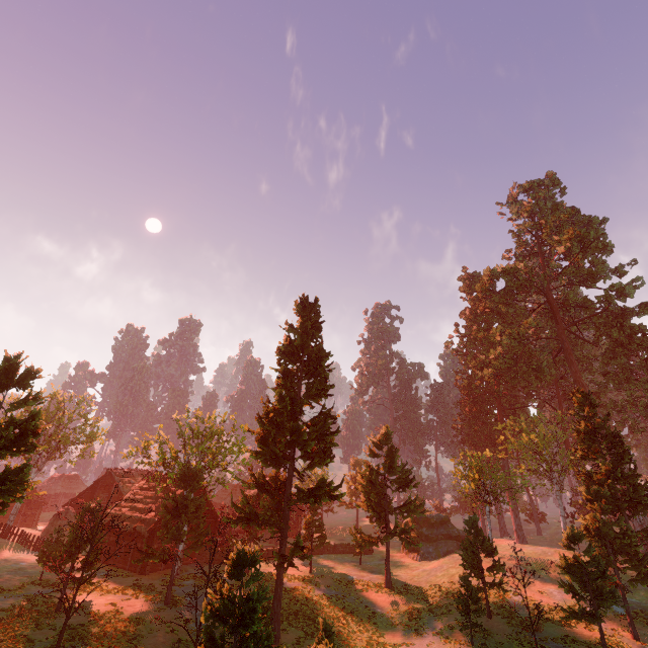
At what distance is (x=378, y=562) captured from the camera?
38.0 meters

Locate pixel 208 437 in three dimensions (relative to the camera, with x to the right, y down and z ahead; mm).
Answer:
(-11886, 11678, 33219)

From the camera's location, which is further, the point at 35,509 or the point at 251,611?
the point at 35,509

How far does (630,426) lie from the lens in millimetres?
39500

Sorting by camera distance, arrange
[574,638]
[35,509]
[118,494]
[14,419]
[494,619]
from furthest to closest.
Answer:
[35,509]
[118,494]
[494,619]
[574,638]
[14,419]

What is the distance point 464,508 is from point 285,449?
178 feet

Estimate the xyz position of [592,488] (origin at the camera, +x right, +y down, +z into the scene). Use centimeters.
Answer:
(1996, 1222, 2406)

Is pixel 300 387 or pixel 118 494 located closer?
pixel 300 387

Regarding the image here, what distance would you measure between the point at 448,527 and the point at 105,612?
3478cm

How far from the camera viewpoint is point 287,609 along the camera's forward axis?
2458 cm

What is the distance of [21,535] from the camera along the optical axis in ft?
114

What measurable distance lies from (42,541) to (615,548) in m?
51.5

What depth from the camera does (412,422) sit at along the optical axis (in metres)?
73.7

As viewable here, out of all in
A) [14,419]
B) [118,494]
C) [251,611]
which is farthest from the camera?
[118,494]

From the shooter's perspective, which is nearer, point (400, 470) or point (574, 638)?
point (574, 638)

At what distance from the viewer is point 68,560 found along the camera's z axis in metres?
20.7

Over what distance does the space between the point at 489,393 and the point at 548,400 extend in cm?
1371

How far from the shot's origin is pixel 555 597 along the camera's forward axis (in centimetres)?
2592

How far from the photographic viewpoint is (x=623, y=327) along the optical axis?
42031 mm

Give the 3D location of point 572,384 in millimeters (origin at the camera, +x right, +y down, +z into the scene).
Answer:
(38383, 9303, 50031)

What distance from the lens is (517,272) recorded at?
154ft

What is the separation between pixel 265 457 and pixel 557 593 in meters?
26.8

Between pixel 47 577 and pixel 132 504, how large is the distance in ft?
25.6
